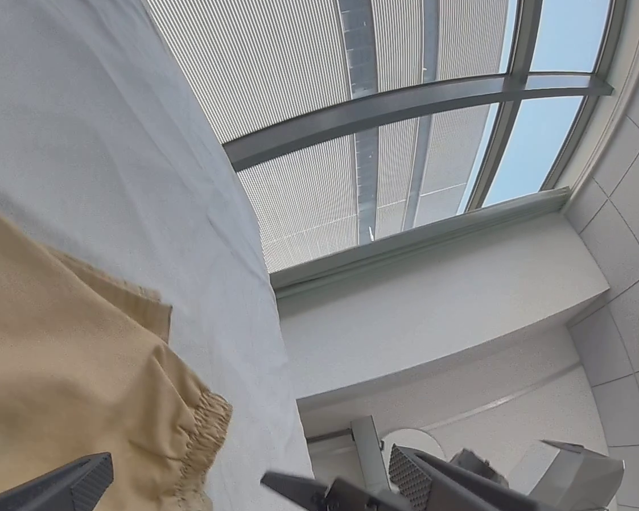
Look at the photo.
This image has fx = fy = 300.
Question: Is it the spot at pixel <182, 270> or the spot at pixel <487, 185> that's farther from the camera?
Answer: the spot at pixel <487, 185>

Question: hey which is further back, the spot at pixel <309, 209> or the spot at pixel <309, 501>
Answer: the spot at pixel <309, 209>

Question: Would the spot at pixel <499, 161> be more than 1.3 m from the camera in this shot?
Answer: yes

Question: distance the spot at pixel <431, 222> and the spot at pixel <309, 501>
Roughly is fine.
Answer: ~2.1 m

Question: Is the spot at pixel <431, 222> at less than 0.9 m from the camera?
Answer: no

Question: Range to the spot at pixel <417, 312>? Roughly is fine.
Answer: ~2.0 m

